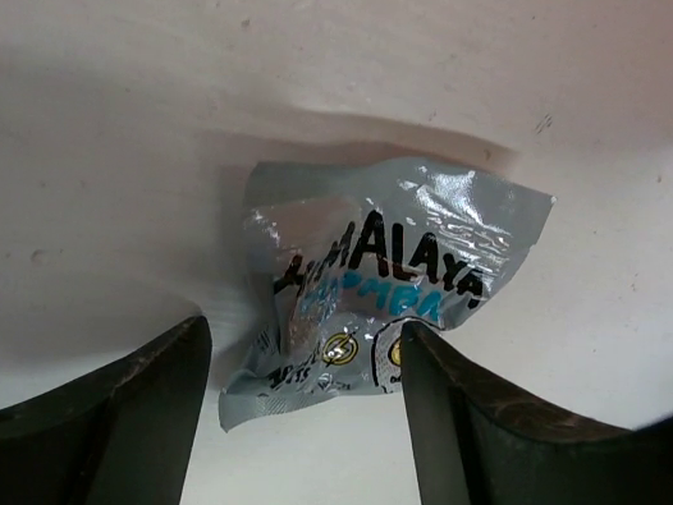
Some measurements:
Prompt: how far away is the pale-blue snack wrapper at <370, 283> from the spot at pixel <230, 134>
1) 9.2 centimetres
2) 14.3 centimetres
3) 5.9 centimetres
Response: 3

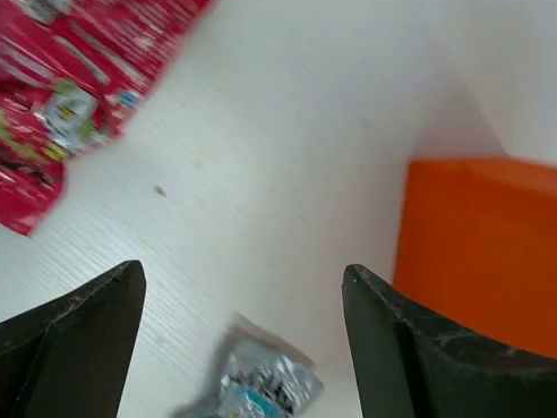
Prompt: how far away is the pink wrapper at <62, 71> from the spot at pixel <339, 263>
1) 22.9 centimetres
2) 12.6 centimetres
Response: 1

